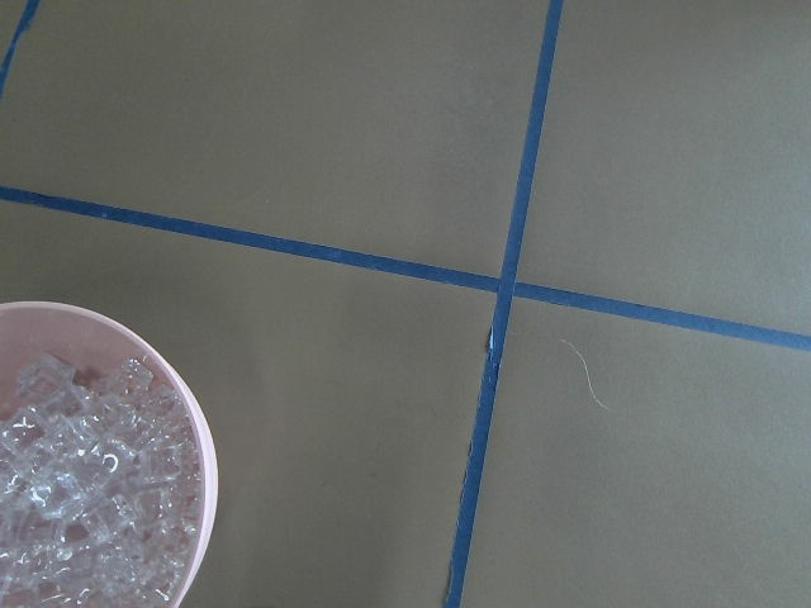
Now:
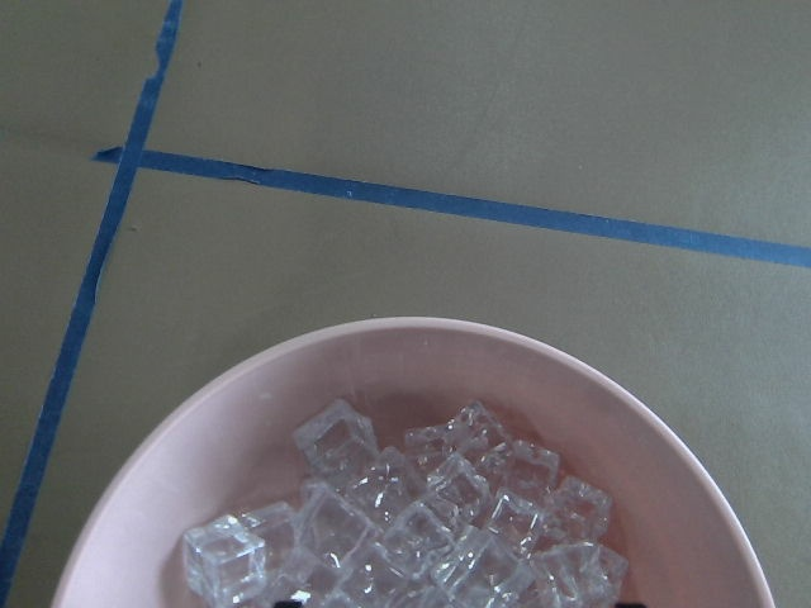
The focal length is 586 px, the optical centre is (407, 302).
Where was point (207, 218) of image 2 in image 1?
[5, 229]
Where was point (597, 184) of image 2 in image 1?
[276, 213]
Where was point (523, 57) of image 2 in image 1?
[240, 119]
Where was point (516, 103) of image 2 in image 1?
[229, 153]
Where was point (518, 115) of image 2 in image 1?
[229, 162]
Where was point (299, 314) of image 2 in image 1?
[58, 297]
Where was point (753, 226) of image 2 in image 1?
[380, 247]
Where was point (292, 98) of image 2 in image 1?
[73, 145]
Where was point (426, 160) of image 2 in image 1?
[159, 192]
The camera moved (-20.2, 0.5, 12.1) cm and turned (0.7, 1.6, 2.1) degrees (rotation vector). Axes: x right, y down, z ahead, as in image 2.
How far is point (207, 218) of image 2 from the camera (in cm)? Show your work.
Same point in image 1: (5, 229)
Lens distortion: small
Without the rotation = (5, 229) rotated by (-0.7, -1.6, -2.1) degrees = (-21, 250)
Shift in x = -21 - 207 = -228 px
Pixels from centre = -21 - 407 = -428 px
Depth = (focal length * move right - pixels from centre * move ahead) / shift = (586 * (-20.2) - (-428) * 12.1) / (-228) = (-11837.2 - (-5178.8)) / (-228) = -6658.4 / (-228) = 29.2 cm
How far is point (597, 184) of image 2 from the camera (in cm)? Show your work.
Same point in image 1: (276, 213)
Lens distortion: small
Without the rotation = (276, 213) rotated by (-0.7, -1.6, -2.1) degrees = (256, 225)
Shift in x = 256 - 597 = -341 px
Pixels from centre = 256 - 407 = -151 px
Depth = (focal length * move right - pixels from centre * move ahead) / shift = (586 * (-20.2) - (-151) * 12.1) / (-341) = (-11837.2 - (-1827.1)) / (-341) = -10010.1 / (-341) = 29.4 cm
